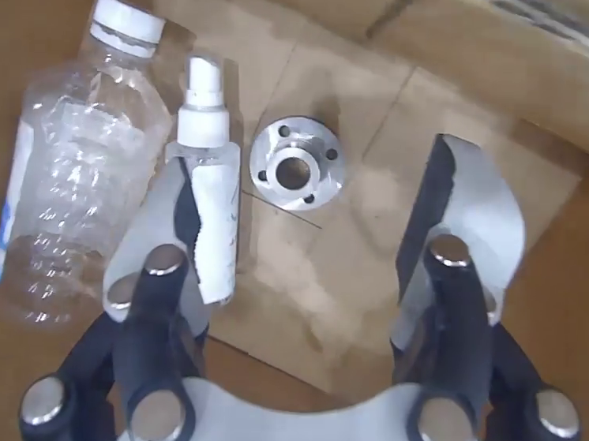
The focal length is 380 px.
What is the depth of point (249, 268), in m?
0.244
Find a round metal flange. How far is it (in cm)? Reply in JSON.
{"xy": [298, 162], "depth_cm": 21.3}
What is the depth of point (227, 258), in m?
0.207
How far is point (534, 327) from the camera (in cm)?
18.9
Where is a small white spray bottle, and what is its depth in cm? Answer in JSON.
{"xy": [210, 156], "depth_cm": 19.4}
